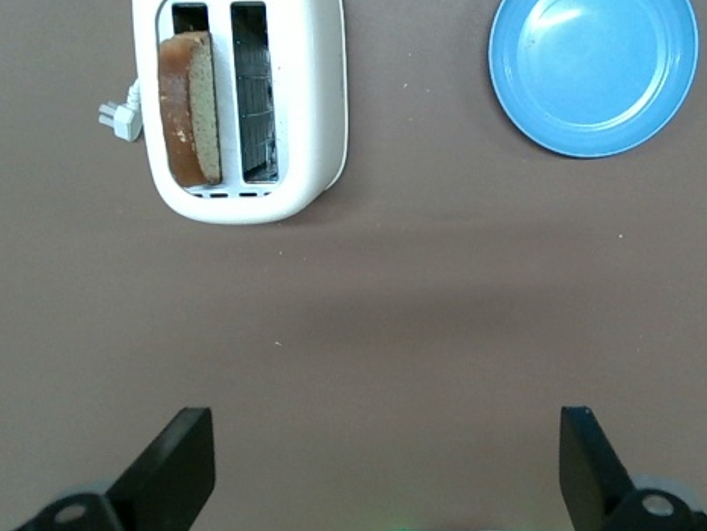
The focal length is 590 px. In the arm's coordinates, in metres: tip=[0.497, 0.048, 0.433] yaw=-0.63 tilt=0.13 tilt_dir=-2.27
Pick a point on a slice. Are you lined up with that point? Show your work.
Slice: at (186, 75)
Spot straight below the gripper: (419, 163)
Gap right in the image ~ -0.141 m
Gap up in the image ~ 0.094 m
Image right, in the arm's axes = (cos(yaw), sin(yaw)) = (cos(-0.63), sin(-0.63)) = (0.808, -0.589)
Image up, in the arm's axes = (-sin(yaw), cos(yaw)) = (0.589, 0.808)
Move = gap right * image right + gap up * image up = -0.141 * (0.808, -0.589) + 0.094 * (0.589, 0.808) = (-0.059, 0.159) m
New position = tip + move = (0.497, 0.048) + (-0.059, 0.159) = (0.438, 0.207) m
Distance to move = sqrt((-0.059)**2 + 0.159**2) = 0.170 m
Lined up (within 0.02 m)? 0.170 >= 0.02, so no
